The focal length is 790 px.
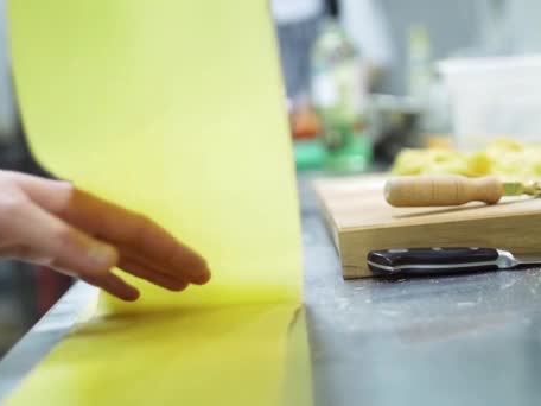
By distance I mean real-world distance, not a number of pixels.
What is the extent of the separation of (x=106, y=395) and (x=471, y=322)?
0.84 feet

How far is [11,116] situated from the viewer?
2.78 metres

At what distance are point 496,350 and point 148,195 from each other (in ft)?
1.03

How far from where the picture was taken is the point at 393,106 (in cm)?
231

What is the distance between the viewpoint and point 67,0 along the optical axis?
0.64 metres

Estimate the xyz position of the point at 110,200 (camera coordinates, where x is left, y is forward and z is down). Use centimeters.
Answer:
(13, 67, 0)

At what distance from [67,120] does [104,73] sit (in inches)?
1.9

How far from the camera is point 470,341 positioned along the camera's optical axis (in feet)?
1.71

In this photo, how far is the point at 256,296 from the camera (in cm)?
69

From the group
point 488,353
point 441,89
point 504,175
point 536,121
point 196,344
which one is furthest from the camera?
point 441,89

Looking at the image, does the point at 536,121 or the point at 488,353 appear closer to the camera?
the point at 488,353

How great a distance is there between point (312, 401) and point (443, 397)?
0.07 metres

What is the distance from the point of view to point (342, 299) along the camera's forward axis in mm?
668

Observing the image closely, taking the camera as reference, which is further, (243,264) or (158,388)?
(243,264)

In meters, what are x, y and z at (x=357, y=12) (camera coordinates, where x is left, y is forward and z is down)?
(-0.31, 2.84, -0.69)

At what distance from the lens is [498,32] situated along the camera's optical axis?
7.48ft

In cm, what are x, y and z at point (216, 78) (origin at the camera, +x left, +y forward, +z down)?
(4, 63, -10)

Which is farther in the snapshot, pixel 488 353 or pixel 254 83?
pixel 254 83

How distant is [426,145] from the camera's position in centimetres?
204

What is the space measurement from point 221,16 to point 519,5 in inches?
66.4

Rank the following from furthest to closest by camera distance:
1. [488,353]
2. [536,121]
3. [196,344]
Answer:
[536,121], [196,344], [488,353]

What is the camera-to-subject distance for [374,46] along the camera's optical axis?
2.73m

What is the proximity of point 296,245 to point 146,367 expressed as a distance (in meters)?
0.18
